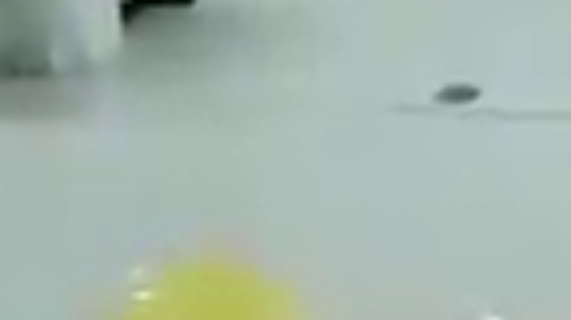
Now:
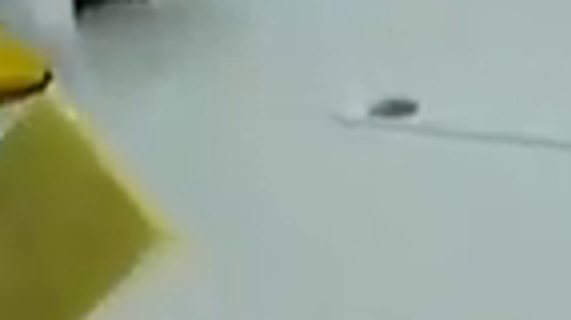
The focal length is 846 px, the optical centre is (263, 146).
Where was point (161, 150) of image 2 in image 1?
[223, 144]
